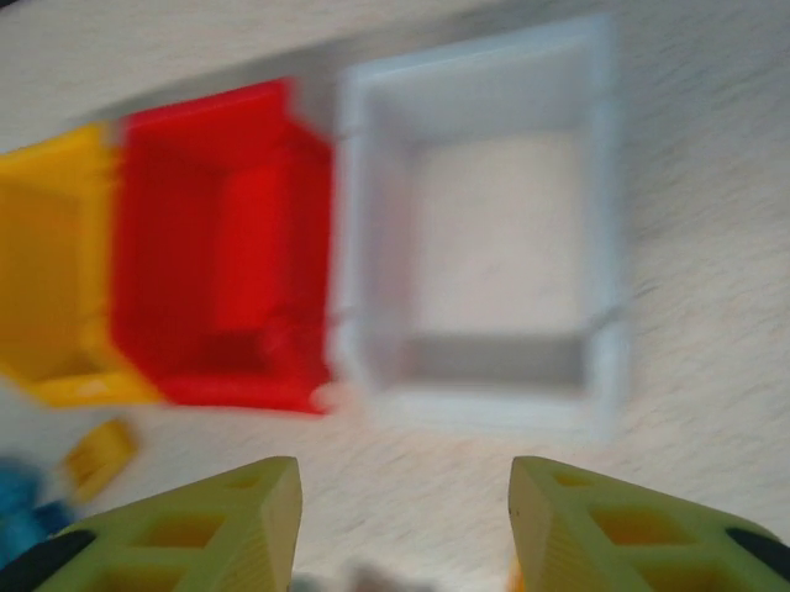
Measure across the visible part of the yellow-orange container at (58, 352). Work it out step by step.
Real size ≈ 17.6 cm
Edges: (35, 146), (83, 403)
Size in pixels = √((83 − 35)² + (403 − 146)²) = 261 px
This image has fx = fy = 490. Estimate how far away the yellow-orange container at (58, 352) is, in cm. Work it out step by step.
Depth = focal length × real size / size in pixels = 490 × 17.6 / 261 = 33.0 cm
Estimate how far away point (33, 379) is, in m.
0.34
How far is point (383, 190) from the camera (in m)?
0.24
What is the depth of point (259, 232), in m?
0.34
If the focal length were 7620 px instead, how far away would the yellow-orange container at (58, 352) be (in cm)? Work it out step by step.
Depth = focal length × real size / size in pixels = 7620 × 17.6 / 261 = 513.8 cm
